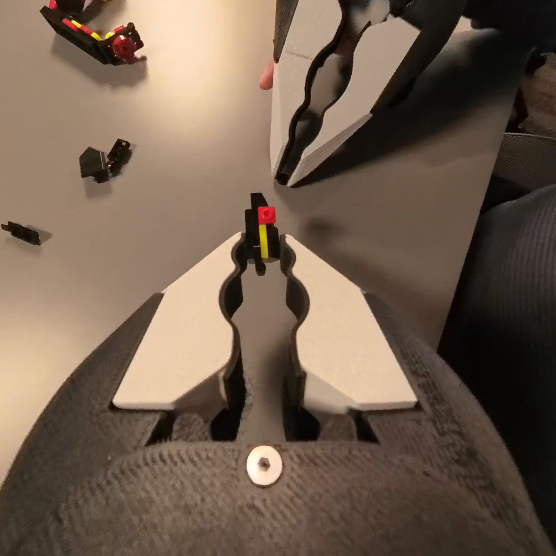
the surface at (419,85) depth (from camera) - 23.3 centimeters
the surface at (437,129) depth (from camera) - 22.5 centimeters
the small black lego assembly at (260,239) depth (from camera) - 13.5 centimeters
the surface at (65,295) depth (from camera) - 16.8 centimeters
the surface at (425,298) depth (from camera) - 19.3 centimeters
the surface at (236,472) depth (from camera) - 5.0 centimeters
